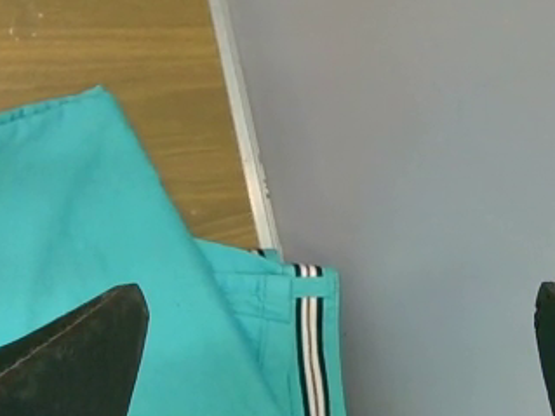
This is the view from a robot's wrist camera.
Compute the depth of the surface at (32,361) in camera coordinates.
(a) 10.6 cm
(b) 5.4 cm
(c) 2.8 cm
a
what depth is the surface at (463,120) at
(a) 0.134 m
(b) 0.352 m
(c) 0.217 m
b
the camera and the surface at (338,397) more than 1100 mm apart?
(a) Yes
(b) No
b
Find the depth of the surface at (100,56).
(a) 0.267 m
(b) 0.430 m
b
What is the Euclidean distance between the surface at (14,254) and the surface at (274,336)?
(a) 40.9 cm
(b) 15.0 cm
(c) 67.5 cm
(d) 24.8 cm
b
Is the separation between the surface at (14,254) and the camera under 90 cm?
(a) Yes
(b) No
a
